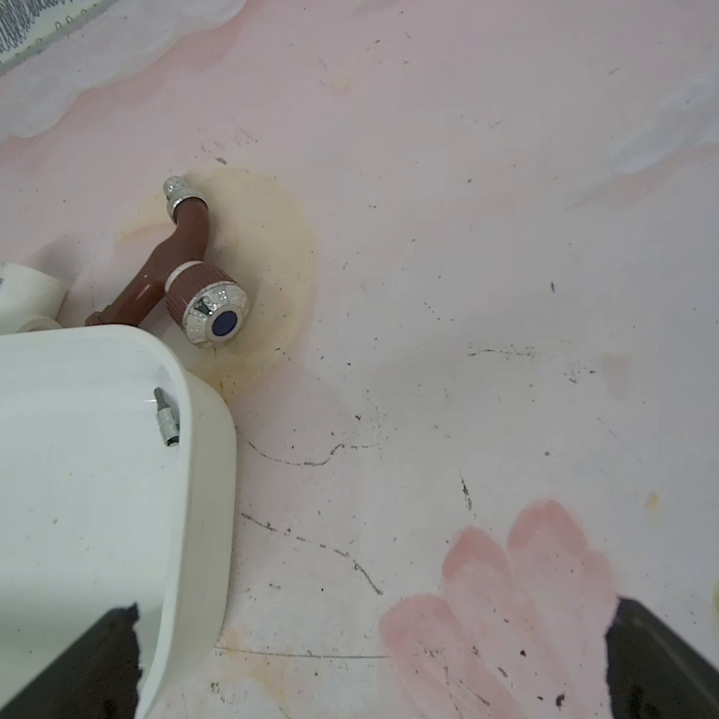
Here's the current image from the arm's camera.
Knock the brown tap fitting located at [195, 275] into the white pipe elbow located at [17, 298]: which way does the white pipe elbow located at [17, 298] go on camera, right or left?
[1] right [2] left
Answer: [2] left
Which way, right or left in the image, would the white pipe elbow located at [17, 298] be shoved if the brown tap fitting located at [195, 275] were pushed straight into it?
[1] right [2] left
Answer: [2] left
